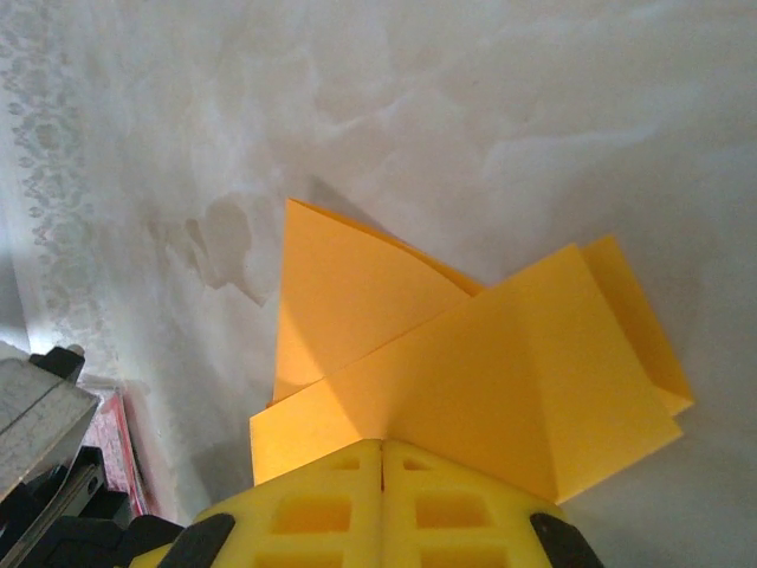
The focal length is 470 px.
Please give the horizontal and the vertical move that line up the jaws with the thin orange-yellow paper sheet @ (522, 381). In mm, please. Use a full sentence.
Before approaching the thin orange-yellow paper sheet @ (522, 381), the arm must first move 21 mm right and 30 mm up.
For this image, determine the depth of the thin orange-yellow paper sheet @ (522, 381). In mm, please. Use a full sentence.
The camera is separated from the thin orange-yellow paper sheet @ (522, 381) by 69 mm.
